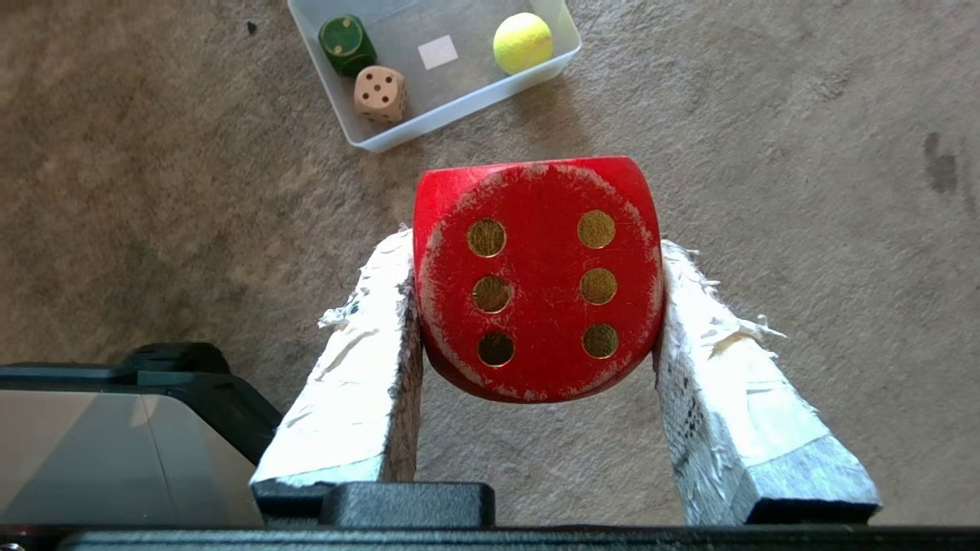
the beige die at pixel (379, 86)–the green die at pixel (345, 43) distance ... 6.0 cm
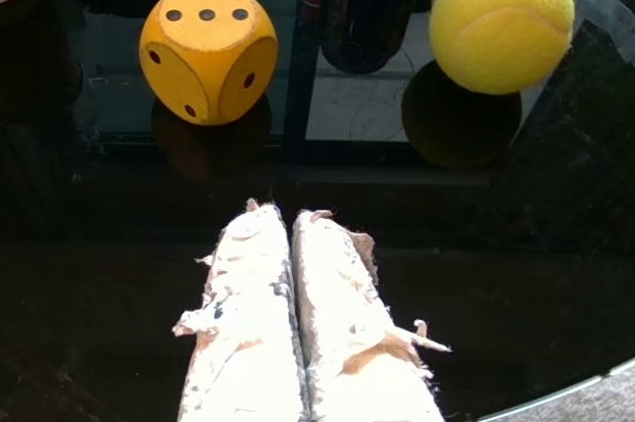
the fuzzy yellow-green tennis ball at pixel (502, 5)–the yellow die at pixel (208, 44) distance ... 13.6 cm
